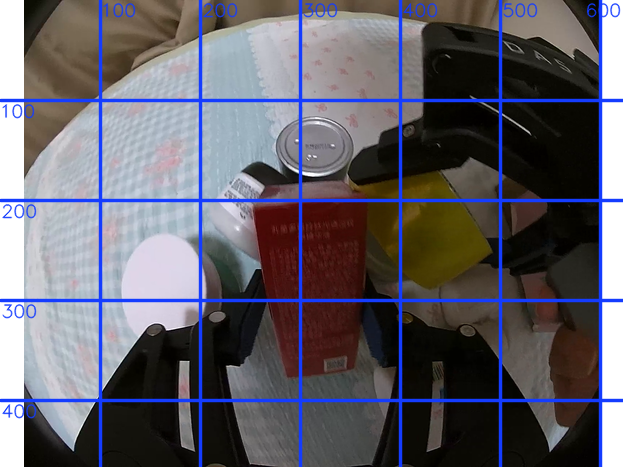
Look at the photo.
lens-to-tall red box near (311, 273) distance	8.4 centimetres
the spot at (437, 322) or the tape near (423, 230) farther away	the spot at (437, 322)
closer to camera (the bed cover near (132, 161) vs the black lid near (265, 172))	the black lid
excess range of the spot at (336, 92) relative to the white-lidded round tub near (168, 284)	11.1 centimetres
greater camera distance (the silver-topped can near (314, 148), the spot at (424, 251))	the silver-topped can near (314, 148)
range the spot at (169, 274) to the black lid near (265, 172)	8.1 centimetres
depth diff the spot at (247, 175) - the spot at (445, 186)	4.4 centimetres
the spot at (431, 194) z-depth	8.4 centimetres
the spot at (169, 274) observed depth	10.0 centimetres
